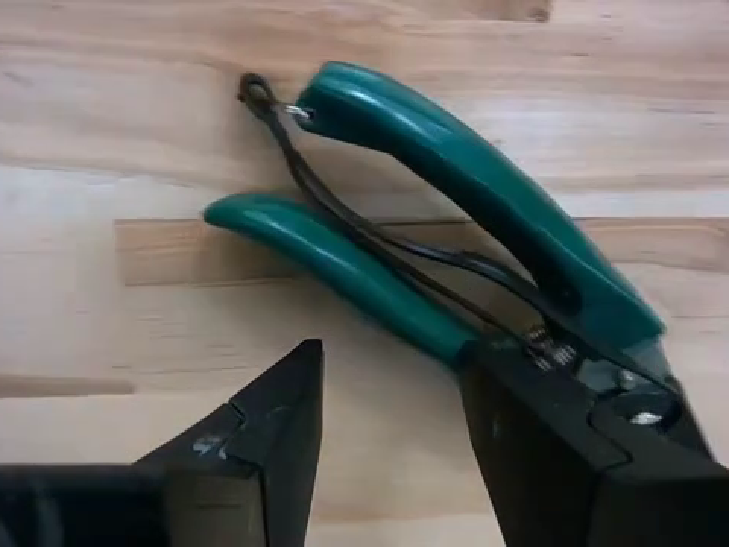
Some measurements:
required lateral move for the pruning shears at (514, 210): Right
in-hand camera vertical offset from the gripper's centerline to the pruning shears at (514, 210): Up: 3 cm
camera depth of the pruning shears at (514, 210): 10 cm
